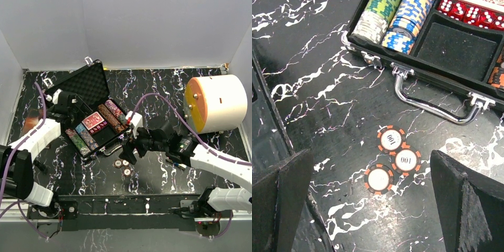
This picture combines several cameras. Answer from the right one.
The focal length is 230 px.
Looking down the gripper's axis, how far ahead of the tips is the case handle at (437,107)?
13.0 cm

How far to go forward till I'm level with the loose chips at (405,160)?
7.8 cm

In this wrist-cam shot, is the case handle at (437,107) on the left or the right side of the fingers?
right

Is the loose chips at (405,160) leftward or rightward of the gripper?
right

